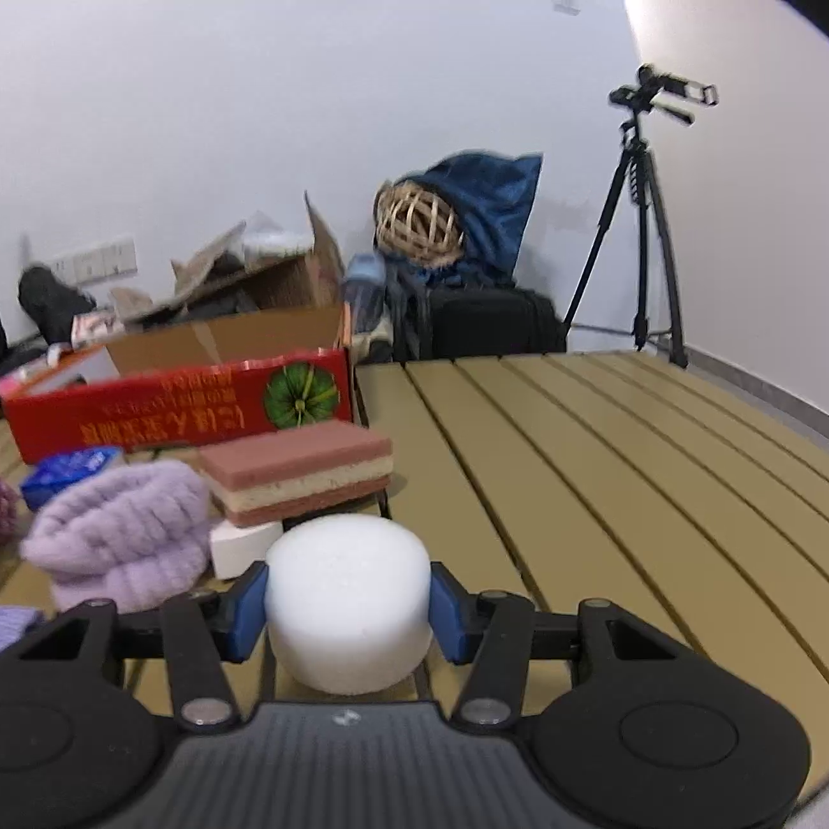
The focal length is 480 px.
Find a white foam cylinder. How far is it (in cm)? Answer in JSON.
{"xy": [347, 574], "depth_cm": 12.1}
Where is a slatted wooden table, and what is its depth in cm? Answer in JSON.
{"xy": [602, 485], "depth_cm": 27.7}
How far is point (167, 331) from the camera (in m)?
0.572
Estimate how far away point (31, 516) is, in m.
0.304
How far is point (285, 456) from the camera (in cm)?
25.4
